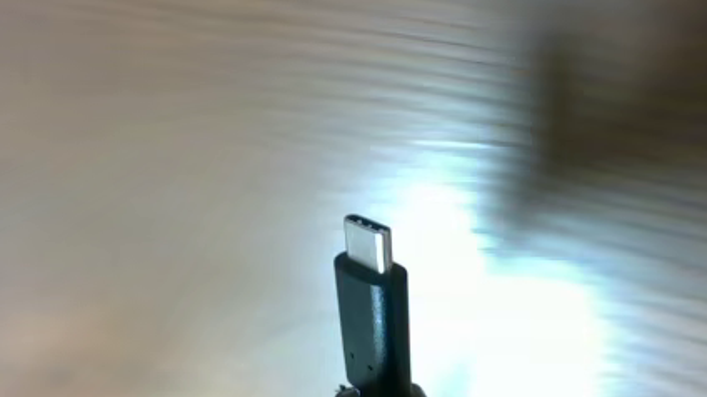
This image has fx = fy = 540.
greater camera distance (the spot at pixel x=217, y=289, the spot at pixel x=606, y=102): The spot at pixel x=217, y=289
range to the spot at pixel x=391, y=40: 12.4 centimeters
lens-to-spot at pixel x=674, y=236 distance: 10.7 centimeters
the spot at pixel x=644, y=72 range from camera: 10.1 centimeters
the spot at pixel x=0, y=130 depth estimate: 21.6 centimeters
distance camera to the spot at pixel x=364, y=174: 13.9 centimeters
